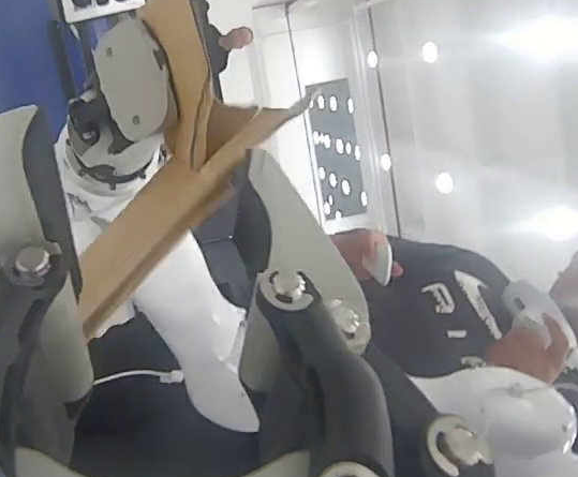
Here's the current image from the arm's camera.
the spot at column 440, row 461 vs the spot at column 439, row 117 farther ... The spot at column 439, row 117.
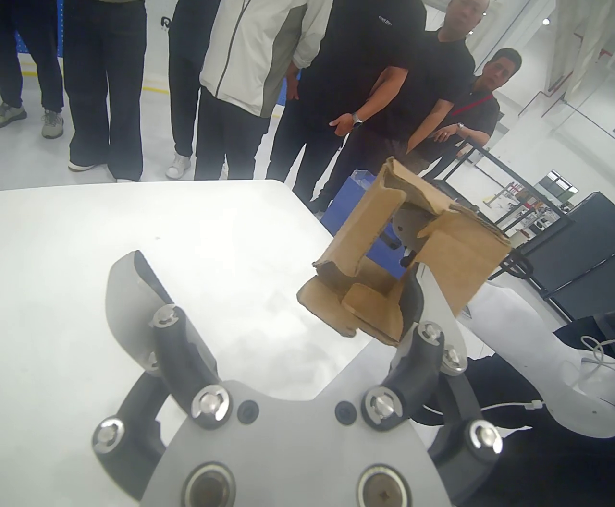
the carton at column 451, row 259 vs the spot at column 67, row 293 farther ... The spot at column 67, row 293.
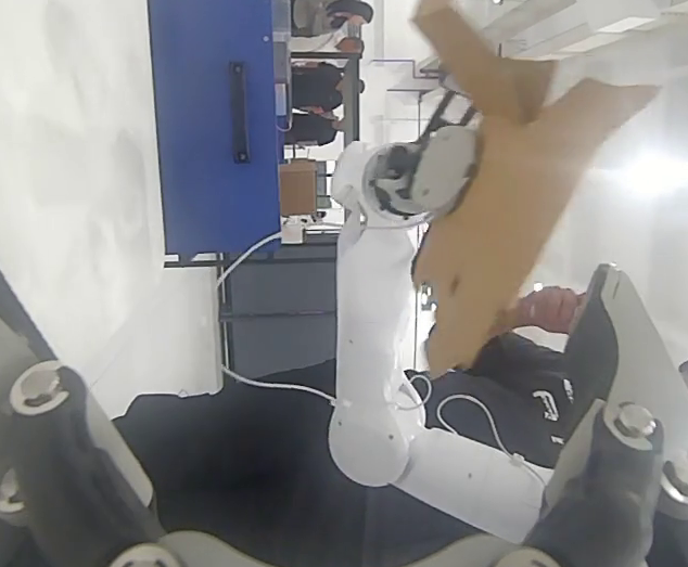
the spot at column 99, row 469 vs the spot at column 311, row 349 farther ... The spot at column 311, row 349.
